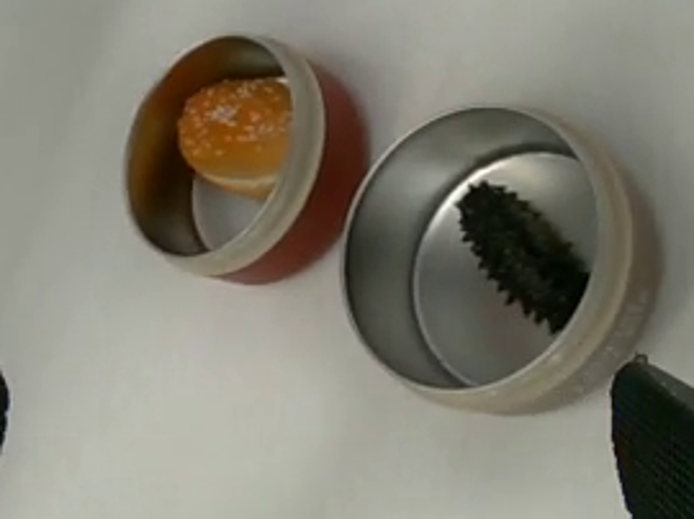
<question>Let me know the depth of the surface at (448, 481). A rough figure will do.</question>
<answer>About 41 centimeters</answer>
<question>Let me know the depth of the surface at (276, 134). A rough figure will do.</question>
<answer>About 45 centimeters</answer>
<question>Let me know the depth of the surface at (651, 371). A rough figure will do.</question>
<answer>About 14 centimeters</answer>
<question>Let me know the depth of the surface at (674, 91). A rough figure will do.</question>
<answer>About 39 centimeters</answer>
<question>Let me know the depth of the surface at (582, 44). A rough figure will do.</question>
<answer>About 42 centimeters</answer>
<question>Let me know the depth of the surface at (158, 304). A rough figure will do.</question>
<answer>About 54 centimeters</answer>
